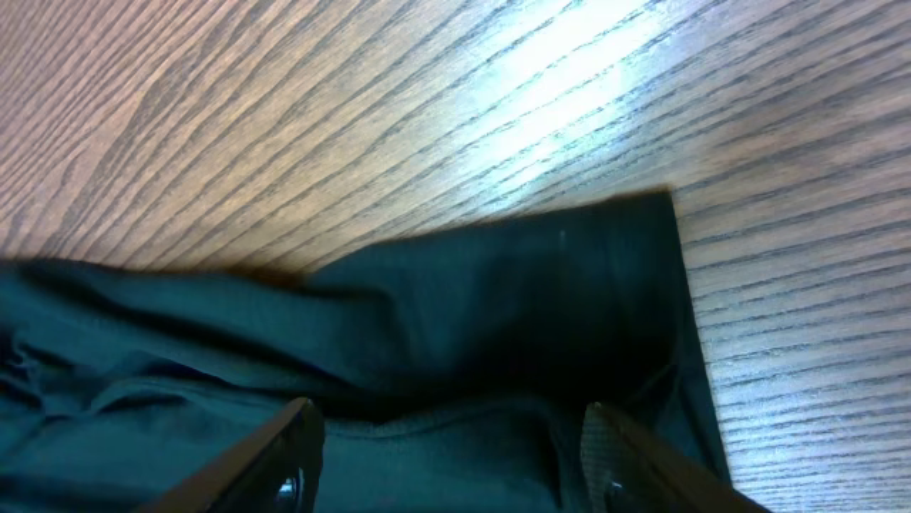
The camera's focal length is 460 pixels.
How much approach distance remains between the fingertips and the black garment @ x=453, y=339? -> around 8.0 centimetres
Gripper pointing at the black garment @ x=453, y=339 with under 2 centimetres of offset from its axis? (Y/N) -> N
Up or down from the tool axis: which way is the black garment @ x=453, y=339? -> down
